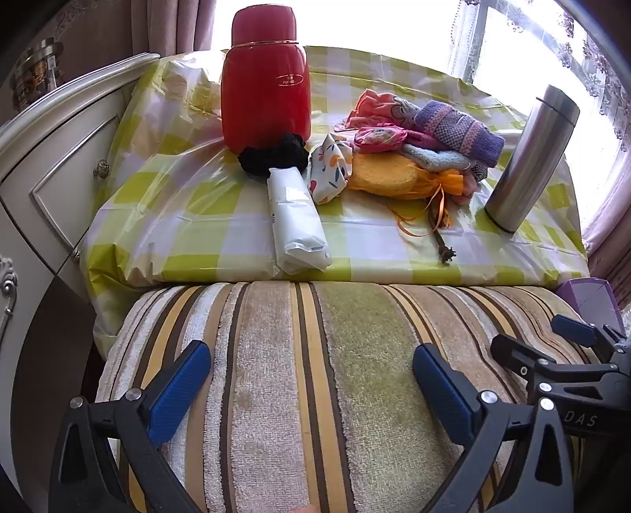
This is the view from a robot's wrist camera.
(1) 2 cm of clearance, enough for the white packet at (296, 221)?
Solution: No.
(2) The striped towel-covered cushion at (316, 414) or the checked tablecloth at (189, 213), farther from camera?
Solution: The checked tablecloth.
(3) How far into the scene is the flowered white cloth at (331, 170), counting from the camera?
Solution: 22 cm.
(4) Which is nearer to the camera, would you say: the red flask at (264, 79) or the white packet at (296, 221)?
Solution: The white packet.
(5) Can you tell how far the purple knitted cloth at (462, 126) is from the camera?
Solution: 24 cm.
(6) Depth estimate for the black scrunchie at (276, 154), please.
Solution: 26 cm.
